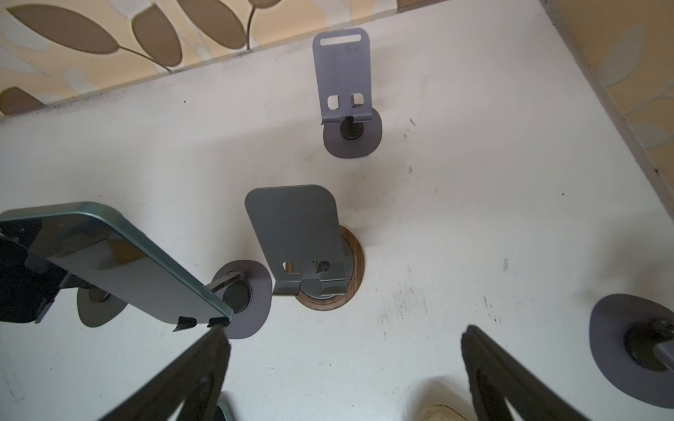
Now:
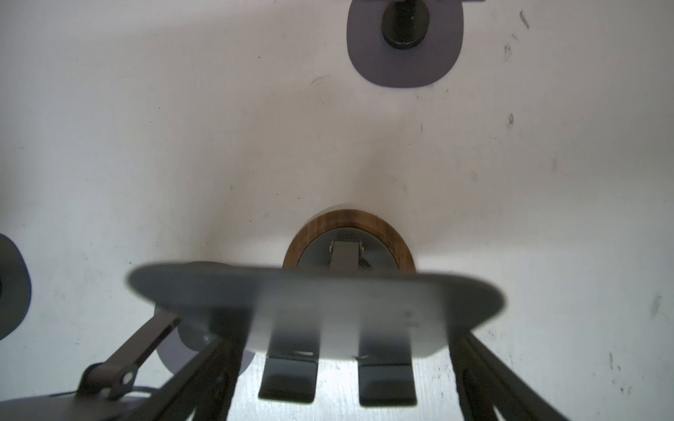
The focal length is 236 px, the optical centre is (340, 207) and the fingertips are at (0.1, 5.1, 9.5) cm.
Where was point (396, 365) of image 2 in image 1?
[336, 279]
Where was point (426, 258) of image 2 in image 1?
[370, 247]
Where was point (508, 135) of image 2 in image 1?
[410, 177]
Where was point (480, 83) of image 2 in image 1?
[393, 153]
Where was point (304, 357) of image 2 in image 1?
[291, 277]
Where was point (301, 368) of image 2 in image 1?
[293, 284]
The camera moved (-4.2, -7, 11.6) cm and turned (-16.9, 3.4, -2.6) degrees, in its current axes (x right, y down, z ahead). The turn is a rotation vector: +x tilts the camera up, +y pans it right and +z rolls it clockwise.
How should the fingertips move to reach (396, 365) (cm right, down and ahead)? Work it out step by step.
Match in image 1: (336, 279)
Lens distortion: small
With the camera's turn undone = (336, 279) rotated by (16.9, -3.4, 2.6) degrees = (321, 207)
Parallax in y = 207 - 365 = -158 px
Pixels from centre = 207 - 207 = 0 px
Depth = (focal length · move down - pixels from centre · move ahead) / parallax = (236 · (-7) - 0 · 11.6) / (-158) = (-1652 - 0) / (-158) = -1652 / (-158) = 10.5 cm
Right of the camera ≈ 2.5 cm
Down from the camera ≈ 6.6 cm
From the fingertips = (right, down, depth) - fingertips = (2.5, 6.6, 10.5) - (0.1, 5.1, 9.5) = (2.4, 1.5, 1.0) cm
Would the fingertips close on that exact spot? maybe
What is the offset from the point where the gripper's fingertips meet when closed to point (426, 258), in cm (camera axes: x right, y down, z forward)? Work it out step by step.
Match in image 1: (370, 247)
Lens distortion: small
With the camera's turn undone = (370, 247) rotated by (16.9, -3.4, 2.6) degrees = (355, 178)
Parallax in y = 178 - 258 = -80 px
Pixels from centre = 178 - 207 = -29 px
Depth = (focal length · move down - pixels from centre · move ahead) / parallax = (236 · (-7) - (-29) · 11.6) / (-80) = (-1652 - (-336.4)) / (-80) = -1315.6 / (-80) = 16.4 cm
Right of the camera ≈ 6.0 cm
Down from the camera ≈ 3.3 cm
From the fingertips = (right, down, depth) - fingertips = (6.0, 3.3, 16.4) - (0.1, 5.1, 9.5) = (5.9, -1.8, 6.9) cm
Would the fingertips close on that exact spot? no
